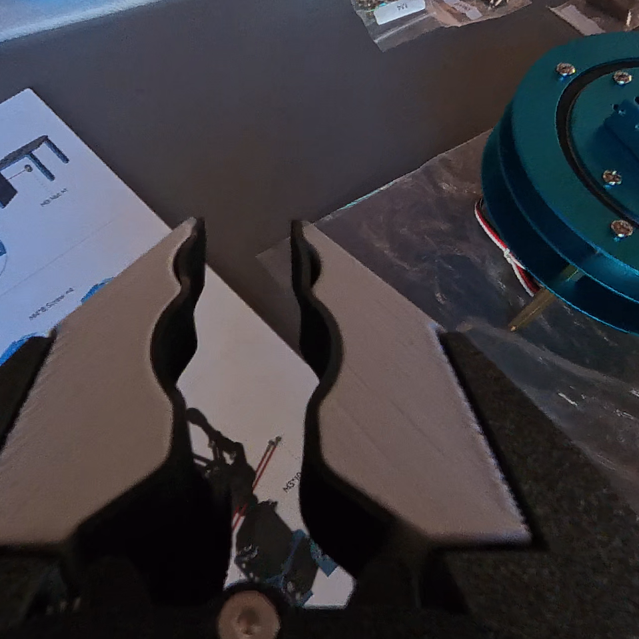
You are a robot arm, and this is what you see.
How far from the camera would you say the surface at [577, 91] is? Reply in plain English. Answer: The surface at [577, 91] has a depth from the camera of 20 cm.
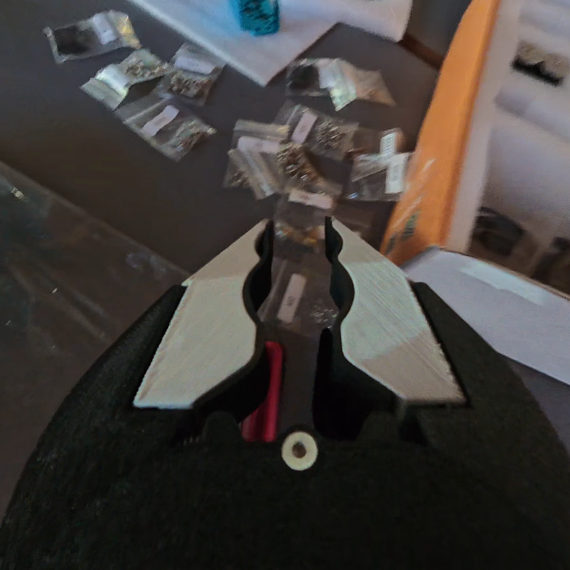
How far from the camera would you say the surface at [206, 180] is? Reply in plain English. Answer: The surface at [206, 180] has a depth from the camera of 21 cm.
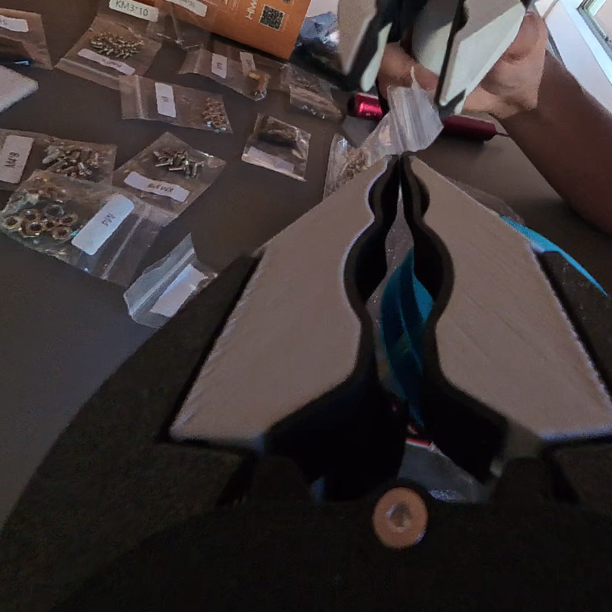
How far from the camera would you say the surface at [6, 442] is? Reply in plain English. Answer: The surface at [6, 442] has a depth from the camera of 19 cm.
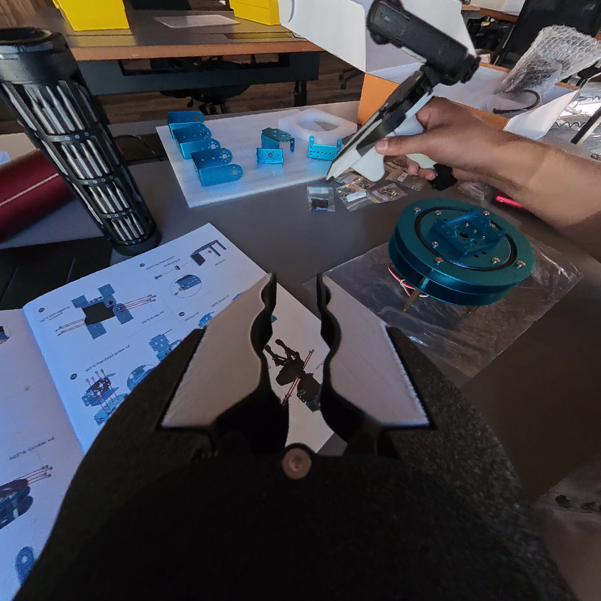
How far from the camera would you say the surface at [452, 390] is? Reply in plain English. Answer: The surface at [452, 390] has a depth from the camera of 7 cm.
